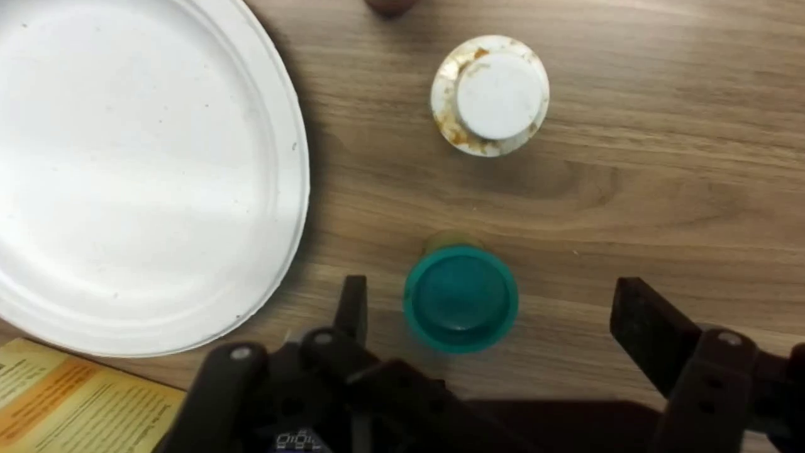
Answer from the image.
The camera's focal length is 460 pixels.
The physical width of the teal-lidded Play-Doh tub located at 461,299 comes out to 5 centimeters.
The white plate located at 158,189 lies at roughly 25 centimeters from the camera.
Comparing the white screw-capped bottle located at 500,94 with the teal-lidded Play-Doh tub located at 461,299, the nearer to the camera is the white screw-capped bottle.
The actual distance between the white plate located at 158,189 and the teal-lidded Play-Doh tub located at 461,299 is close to 17 centimeters.
